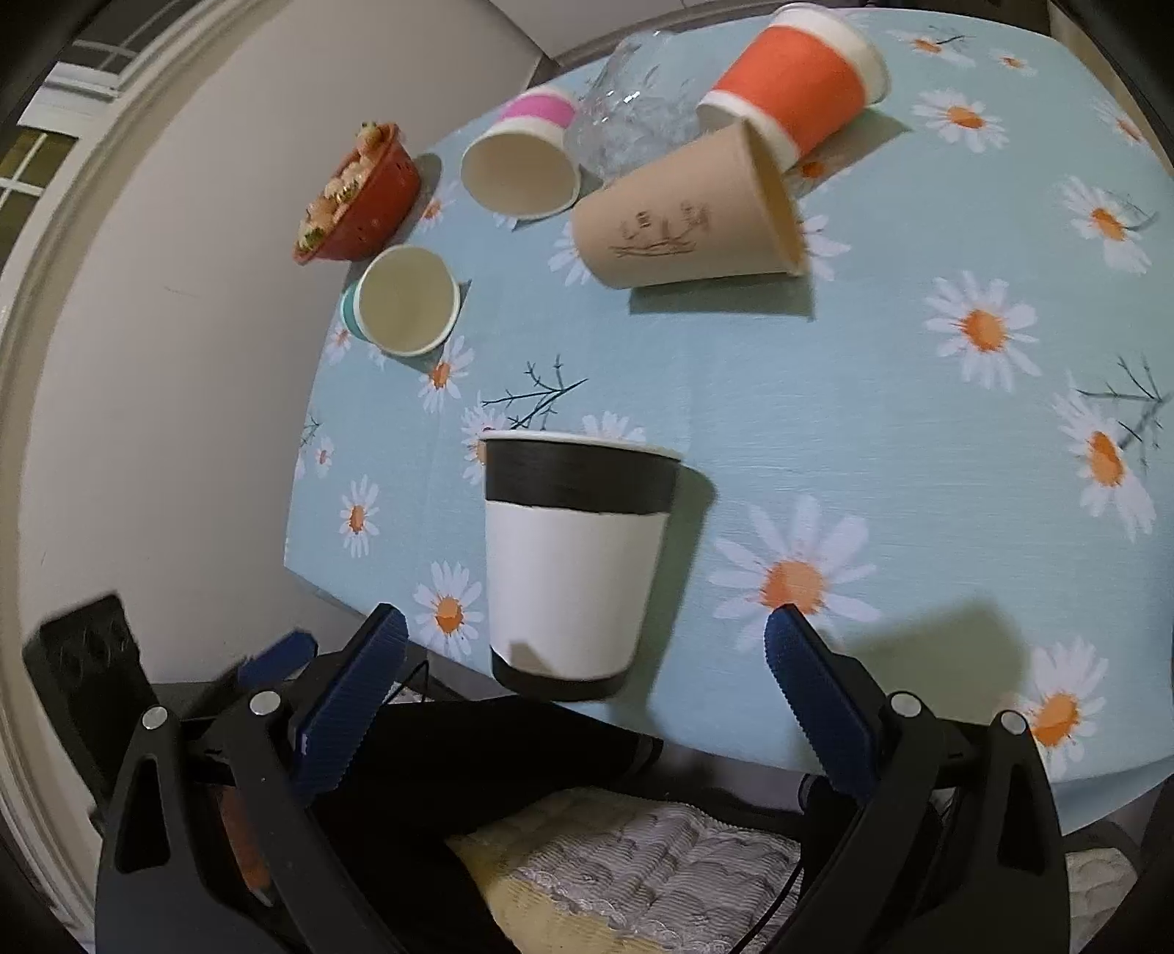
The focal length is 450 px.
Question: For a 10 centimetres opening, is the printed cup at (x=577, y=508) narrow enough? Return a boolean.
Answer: True

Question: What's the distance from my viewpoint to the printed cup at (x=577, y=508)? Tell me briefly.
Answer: 14.0 centimetres.

